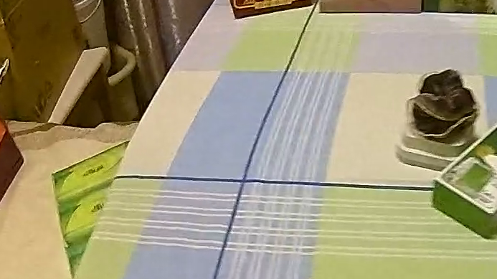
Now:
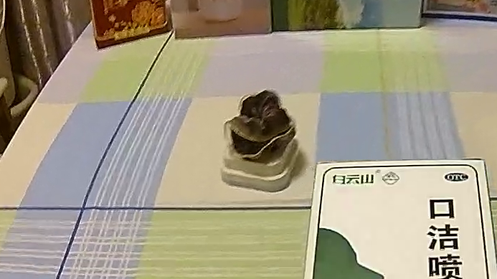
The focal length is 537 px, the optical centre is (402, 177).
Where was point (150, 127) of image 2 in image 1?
[308, 100]
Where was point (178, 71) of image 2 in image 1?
[329, 44]
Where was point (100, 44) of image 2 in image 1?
[238, 13]
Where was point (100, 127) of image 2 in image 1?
[251, 97]
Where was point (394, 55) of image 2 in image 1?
out of view
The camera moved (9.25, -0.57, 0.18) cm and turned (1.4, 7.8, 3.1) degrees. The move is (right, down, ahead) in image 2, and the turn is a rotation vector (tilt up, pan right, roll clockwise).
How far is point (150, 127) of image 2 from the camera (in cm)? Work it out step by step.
Same point in image 1: (308, 100)
Lens distortion: too large to triangulate
Depth: about 51.3 cm
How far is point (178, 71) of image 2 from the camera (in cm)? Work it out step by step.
Same point in image 1: (329, 44)
Lens distortion: too large to triangulate
Depth: about 59.4 cm
